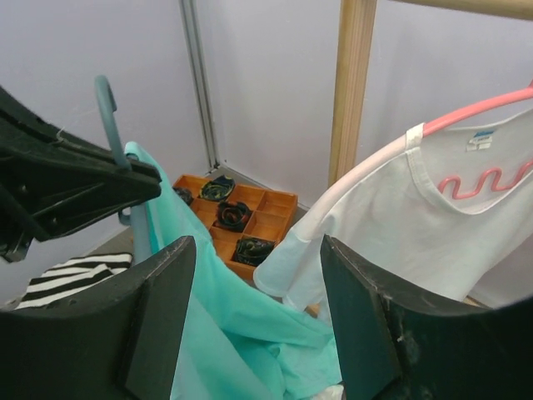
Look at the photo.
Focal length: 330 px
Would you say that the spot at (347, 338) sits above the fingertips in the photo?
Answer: No.
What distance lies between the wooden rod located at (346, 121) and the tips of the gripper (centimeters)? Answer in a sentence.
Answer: From the end effector fingertips to the wooden rod located at (346, 121) it is 34.7 cm.
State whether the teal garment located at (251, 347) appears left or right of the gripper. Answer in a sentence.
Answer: Relative to the gripper, the teal garment located at (251, 347) is on the left.
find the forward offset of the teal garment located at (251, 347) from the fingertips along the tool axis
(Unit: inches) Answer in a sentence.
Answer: Ignoring sideways offset, the teal garment located at (251, 347) is ahead of the fingertips along the approach axis by 2.3 in.
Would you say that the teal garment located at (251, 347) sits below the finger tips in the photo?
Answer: Yes.
